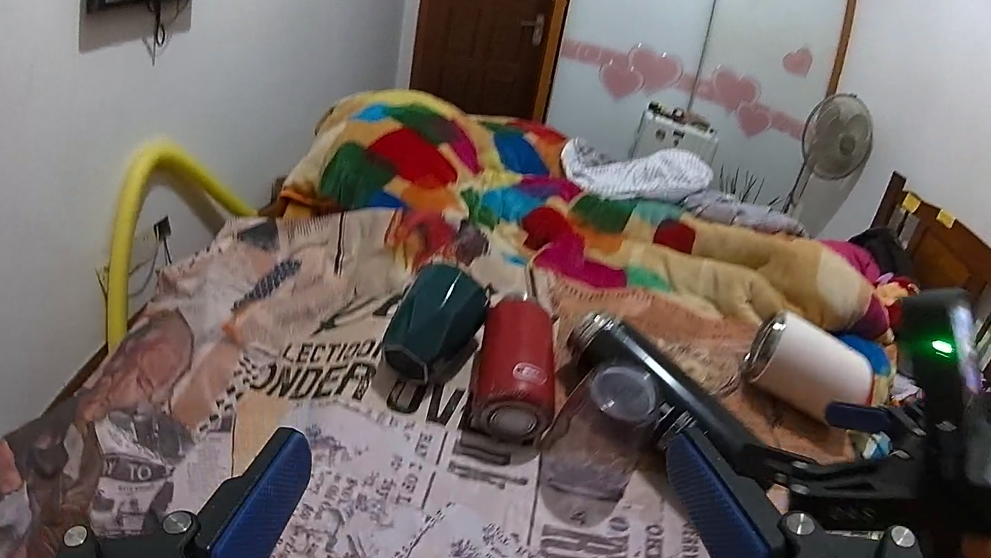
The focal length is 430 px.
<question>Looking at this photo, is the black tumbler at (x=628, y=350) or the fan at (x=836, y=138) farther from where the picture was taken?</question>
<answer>That's the fan.</answer>
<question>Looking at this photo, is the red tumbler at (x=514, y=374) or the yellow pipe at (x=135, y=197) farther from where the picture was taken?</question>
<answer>That's the yellow pipe.</answer>
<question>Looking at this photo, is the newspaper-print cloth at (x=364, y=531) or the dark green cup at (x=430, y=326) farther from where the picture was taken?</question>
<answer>That's the dark green cup.</answer>
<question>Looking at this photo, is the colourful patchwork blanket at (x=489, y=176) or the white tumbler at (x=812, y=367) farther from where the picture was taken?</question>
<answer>That's the colourful patchwork blanket.</answer>
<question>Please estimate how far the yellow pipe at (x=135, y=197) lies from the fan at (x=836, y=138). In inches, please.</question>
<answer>About 97.9 inches.</answer>
